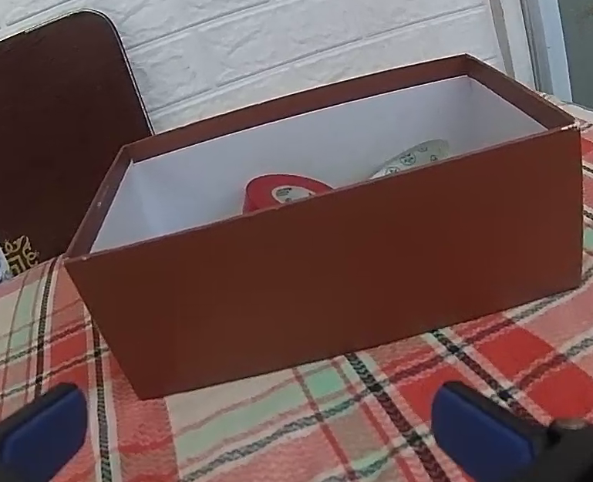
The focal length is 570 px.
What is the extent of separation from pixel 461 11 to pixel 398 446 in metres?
0.607

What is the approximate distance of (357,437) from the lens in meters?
0.256

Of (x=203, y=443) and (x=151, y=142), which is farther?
(x=151, y=142)

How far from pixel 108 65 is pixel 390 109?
0.972ft

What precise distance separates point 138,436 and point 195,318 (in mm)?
75

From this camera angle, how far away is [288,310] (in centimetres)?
30.1

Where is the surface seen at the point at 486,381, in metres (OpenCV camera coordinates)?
(0.093, 0.068, 0.264)

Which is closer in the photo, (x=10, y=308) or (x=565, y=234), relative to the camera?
(x=565, y=234)

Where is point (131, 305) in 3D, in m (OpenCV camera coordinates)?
(-0.087, 0.034, 0.293)

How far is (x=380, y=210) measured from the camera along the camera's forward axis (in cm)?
27.4

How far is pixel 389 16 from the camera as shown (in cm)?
65.1

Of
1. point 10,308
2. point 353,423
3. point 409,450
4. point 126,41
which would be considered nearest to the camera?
point 409,450

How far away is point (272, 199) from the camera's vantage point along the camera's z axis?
393 mm

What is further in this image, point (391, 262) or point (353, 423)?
point (391, 262)

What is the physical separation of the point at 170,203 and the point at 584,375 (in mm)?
325

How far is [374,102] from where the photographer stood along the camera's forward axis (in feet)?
1.409

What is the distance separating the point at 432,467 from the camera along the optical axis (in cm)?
22.1

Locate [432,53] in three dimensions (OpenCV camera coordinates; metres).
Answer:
(0.173, -0.236, 0.685)

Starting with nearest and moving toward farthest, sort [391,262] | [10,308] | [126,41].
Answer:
[391,262]
[10,308]
[126,41]

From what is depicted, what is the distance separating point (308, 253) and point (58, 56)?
15.51 inches

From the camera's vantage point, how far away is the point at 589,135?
45.8 cm

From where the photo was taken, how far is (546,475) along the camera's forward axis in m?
0.073

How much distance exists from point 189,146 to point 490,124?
0.738ft
